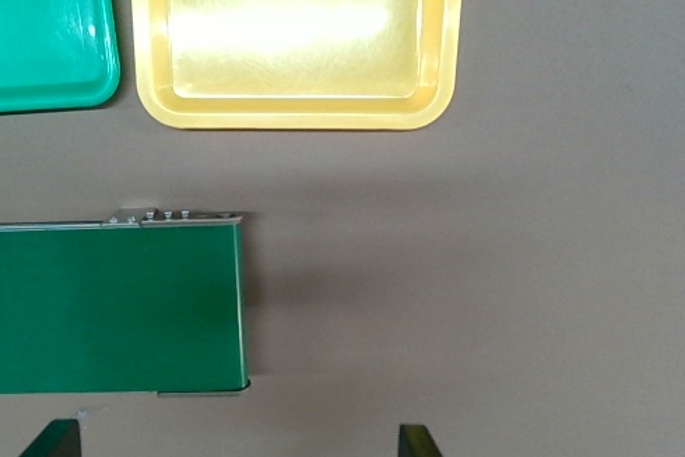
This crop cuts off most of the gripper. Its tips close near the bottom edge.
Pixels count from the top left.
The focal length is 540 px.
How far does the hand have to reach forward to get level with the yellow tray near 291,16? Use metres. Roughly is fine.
0.32 metres
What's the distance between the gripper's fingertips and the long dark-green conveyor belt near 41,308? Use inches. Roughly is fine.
14 inches
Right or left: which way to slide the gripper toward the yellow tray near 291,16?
Right
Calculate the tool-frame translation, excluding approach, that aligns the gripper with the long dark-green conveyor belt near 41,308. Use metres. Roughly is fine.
Left: 0.19 metres / down: 0.03 metres
